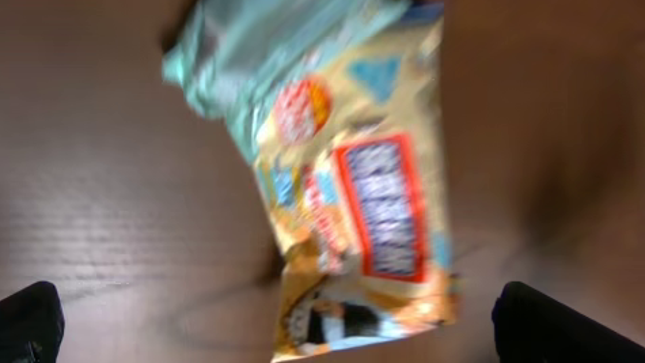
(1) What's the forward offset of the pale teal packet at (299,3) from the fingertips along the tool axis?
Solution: 5.9 inches.
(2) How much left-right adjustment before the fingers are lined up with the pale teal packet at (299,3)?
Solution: Right 0.5 inches.
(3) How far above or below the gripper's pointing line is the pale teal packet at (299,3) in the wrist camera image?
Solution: Up 1.7 inches.
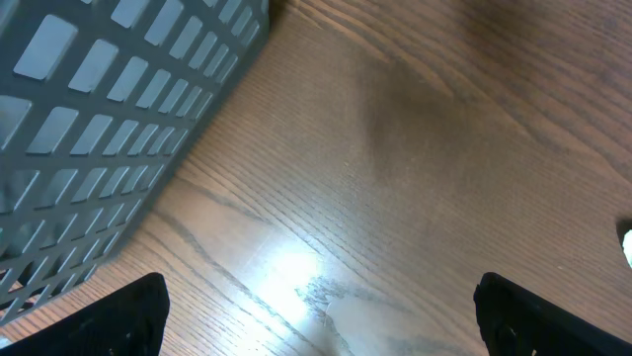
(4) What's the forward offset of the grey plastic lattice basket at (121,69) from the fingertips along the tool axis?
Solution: 3.9 inches.
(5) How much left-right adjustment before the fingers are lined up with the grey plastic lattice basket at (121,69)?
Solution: Left 3.9 inches.
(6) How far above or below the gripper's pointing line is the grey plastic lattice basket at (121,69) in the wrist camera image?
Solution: Up 2.0 inches.
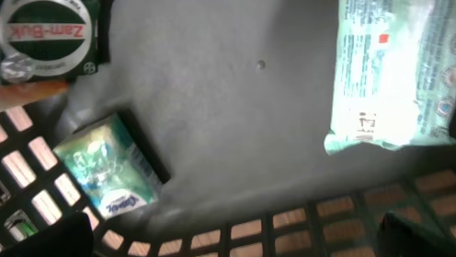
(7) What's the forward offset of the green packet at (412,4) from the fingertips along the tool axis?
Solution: 4.2 inches.
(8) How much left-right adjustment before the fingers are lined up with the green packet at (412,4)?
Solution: Right 4.0 inches.
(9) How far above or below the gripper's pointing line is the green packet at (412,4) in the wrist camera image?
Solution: Up 2.3 inches.
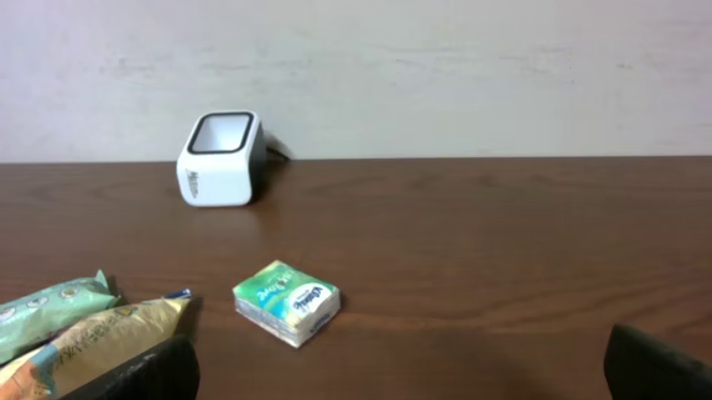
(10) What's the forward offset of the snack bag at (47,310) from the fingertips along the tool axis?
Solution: 6.7 inches.
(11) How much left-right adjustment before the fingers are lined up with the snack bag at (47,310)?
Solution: Left 10.2 inches.
